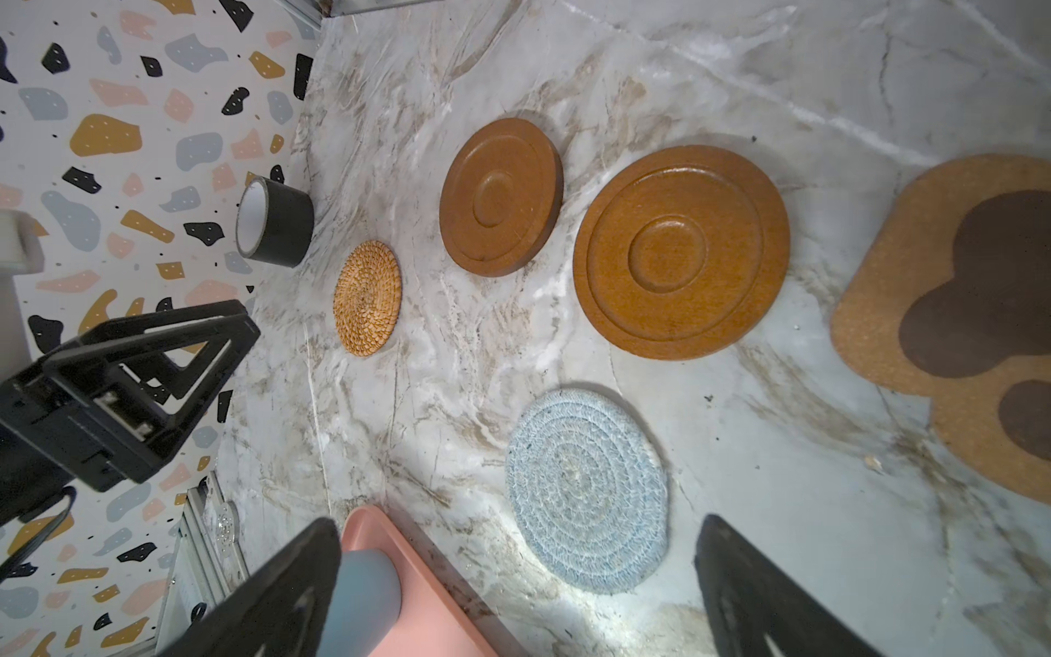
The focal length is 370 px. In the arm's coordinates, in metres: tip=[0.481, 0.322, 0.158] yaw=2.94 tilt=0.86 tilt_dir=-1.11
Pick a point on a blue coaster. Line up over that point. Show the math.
Blue coaster: pixel (585, 473)
Spot straight below the gripper: (654, 461)
Gap right in the image: about -0.040 m
Gap up in the image: about -0.009 m
Image right, in the arm's axes = (cos(yaw), sin(yaw)) = (cos(2.94), sin(2.94)) = (-0.980, 0.200)
Image up, in the arm's axes = (-sin(yaw), cos(yaw)) = (-0.200, -0.980)
Move = gap right * image right + gap up * image up = -0.040 * (-0.980, 0.200) + (-0.009) * (-0.200, -0.980) = (0.041, 0.001) m
Target = tip + move = (0.481, 0.322) + (0.041, 0.001) = (0.522, 0.323) m
Distance to move = sqrt(0.041^2 + 0.001^2) = 0.041 m
Lined up to begin with (within 0.02 m)? 0.041 >= 0.02, so no
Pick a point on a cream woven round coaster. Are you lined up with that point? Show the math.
Cream woven round coaster: pixel (367, 302)
Spot straight below the gripper: (654, 461)
Gap right in the image: about -0.266 m
Gap up in the image: about 0.118 m
Image right, in the arm's axes = (cos(yaw), sin(yaw)) = (cos(2.94), sin(2.94)) = (-0.980, 0.200)
Image up, in the arm's axes = (-sin(yaw), cos(yaw)) = (-0.200, -0.980)
Move = gap right * image right + gap up * image up = -0.266 * (-0.980, 0.200) + 0.118 * (-0.200, -0.980) = (0.237, -0.169) m
Target = tip + move = (0.481, 0.322) + (0.237, -0.169) = (0.718, 0.153) m
Distance to move = sqrt(0.237^2 + (-0.169)^2) = 0.291 m
Lined up (within 0.02 m)? 0.291 >= 0.02, so no
